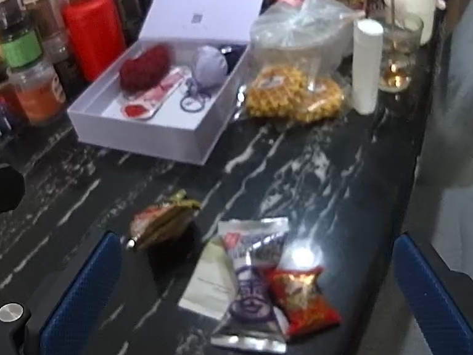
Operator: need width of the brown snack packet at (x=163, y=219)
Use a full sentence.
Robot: Side to side, the width of the brown snack packet at (x=163, y=219) is about 4cm.
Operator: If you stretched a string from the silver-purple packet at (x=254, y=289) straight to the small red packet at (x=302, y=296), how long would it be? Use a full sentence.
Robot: The estimated distance from the small red packet at (x=302, y=296) to the silver-purple packet at (x=254, y=289) is 4cm.
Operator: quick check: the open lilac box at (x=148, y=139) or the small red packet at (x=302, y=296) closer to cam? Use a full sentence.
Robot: Looking at the open lilac box at (x=148, y=139) and the small red packet at (x=302, y=296), the camera sits closer to the small red packet.
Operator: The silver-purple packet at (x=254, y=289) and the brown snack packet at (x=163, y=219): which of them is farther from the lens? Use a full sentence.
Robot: Of the silver-purple packet at (x=254, y=289) and the brown snack packet at (x=163, y=219), the more remote from the camera is the brown snack packet.
